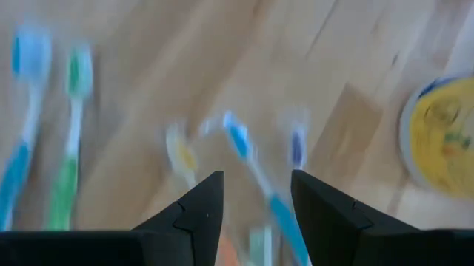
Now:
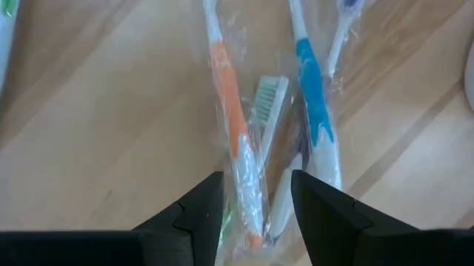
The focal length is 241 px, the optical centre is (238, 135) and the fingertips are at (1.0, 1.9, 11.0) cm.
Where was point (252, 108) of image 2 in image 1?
[249, 260]
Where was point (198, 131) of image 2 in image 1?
out of view
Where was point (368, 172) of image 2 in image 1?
out of view
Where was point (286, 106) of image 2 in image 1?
[276, 249]
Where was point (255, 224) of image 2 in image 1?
out of view
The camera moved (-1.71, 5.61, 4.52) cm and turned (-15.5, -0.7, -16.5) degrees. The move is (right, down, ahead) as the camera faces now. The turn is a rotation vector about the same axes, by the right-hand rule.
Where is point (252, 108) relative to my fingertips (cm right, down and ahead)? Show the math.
Match in image 1: (249, 260)
Lens distortion: small
Corrected for the turn = (249, 260) rotated by (15.5, 0.7, 16.5) degrees = (227, 185)
Shift in y = 185 - 108 = 77 px
Pixels from centre = 185 - 135 = 50 px
Depth = (focal length * move down - pixels from centre * move ahead) / shift = (241 * 5.61 - 50 * 4.52) / 77 = (1352.01 - 226) / 77 = 1126.01 / 77 = 14.6 cm
Right of the camera = (x - centre x) * depth / focal length = (252 - 238) * 14.6 / 241 = 0.8 cm
Down from the camera = (y - centre y) * depth / focal length = (108 - 135) * 14.6 / 241 = -1.6 cm
Offset = (right, down, depth) - fingertips = (0.8, -1.6, 14.6) - (1.0, 1.9, 11.0) = (-0.2, -3.5, 3.6) cm
Between the fingers? no
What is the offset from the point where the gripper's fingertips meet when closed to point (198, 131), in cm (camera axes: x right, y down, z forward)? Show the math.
Match in image 1: out of view, so can't triangulate
Depth ≈ 13.8 cm
Right of the camera = (x - centre x) * depth / focal length = (198 - 238) * 13.8 / 241 = -2.3 cm
Down from the camera = (y - centre y) * depth / focal length = (131 - 135) * 13.8 / 241 = -0.2 cm
Offset = (right, down, depth) - fingertips = (-2.3, -0.2, 13.8) - (1.0, 1.9, 11.0) = (-3.3, -2.1, 2.8) cm
Between the fingers? no
